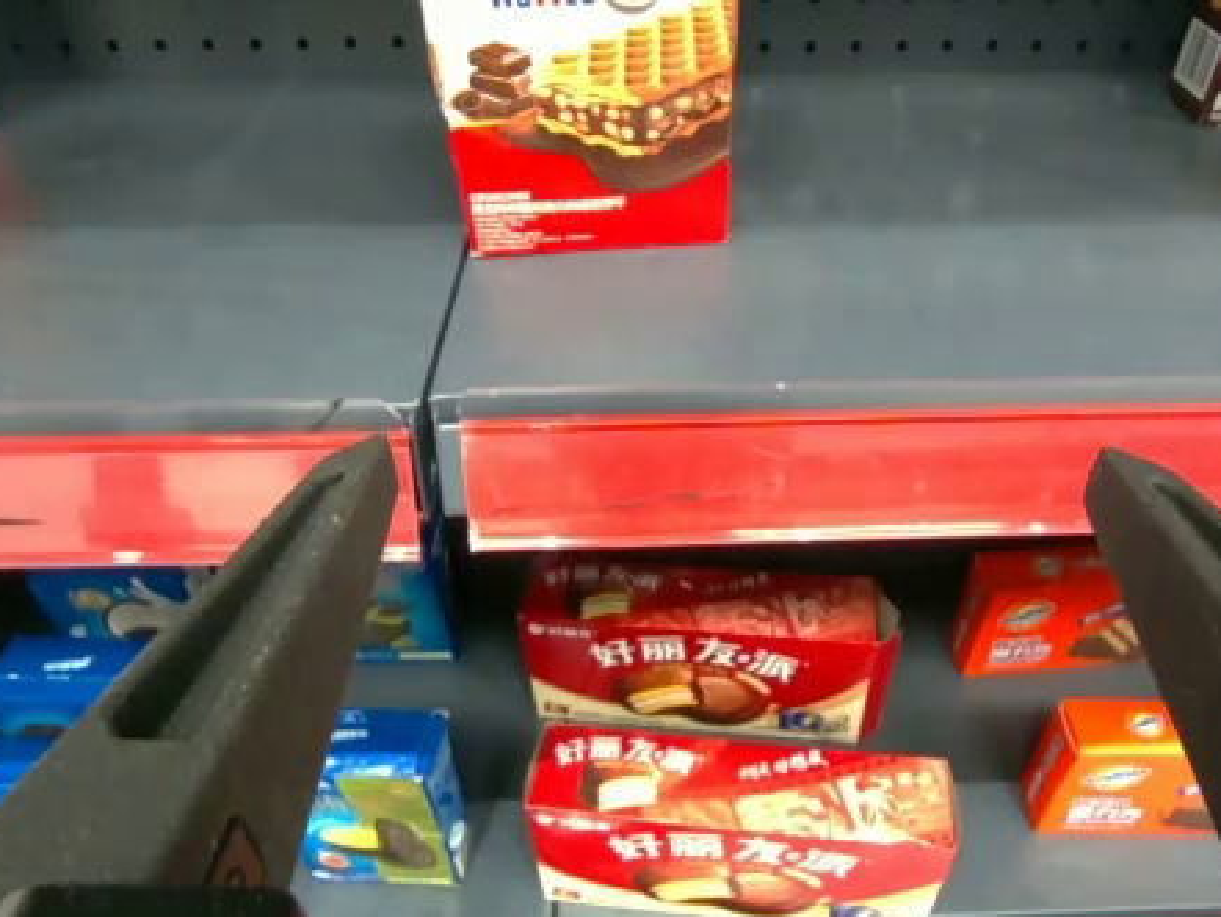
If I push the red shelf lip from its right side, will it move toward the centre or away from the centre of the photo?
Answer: Away from the centre.
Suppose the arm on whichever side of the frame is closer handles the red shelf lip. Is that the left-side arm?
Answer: Yes.
